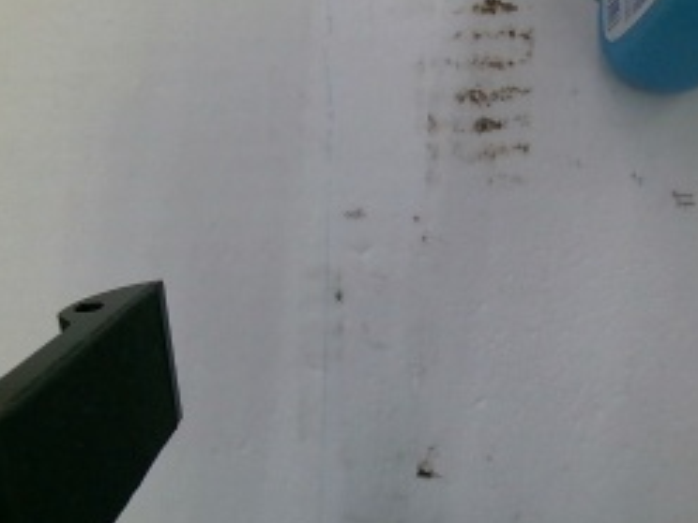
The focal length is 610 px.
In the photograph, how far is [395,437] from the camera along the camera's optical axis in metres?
0.233

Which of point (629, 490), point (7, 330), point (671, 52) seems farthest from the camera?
point (7, 330)

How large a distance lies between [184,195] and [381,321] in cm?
9.0

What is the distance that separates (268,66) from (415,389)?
0.136m

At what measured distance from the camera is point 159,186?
9.64 inches

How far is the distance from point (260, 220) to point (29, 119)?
9.8cm

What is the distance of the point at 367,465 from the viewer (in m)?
0.234

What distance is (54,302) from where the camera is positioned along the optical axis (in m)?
0.248

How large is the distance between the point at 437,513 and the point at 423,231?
10.9cm

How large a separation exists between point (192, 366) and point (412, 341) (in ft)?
0.280

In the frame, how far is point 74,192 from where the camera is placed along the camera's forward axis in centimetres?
24.8

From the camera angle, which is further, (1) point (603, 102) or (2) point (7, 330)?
(2) point (7, 330)

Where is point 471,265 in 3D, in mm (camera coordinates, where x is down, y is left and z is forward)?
(2, -47, 231)

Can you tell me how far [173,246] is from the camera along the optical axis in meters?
0.244

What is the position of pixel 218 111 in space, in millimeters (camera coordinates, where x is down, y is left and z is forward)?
(-57, 49, 243)

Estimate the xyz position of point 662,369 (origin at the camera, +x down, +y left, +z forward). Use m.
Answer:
(0.042, -0.121, 0.222)

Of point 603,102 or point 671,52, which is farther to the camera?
point 603,102

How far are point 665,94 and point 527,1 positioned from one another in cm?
6.4

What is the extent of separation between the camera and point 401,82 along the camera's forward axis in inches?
9.28

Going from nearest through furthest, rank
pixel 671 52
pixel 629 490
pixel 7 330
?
pixel 671 52
pixel 629 490
pixel 7 330

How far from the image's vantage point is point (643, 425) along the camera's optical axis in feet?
0.731

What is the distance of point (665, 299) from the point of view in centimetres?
22.3
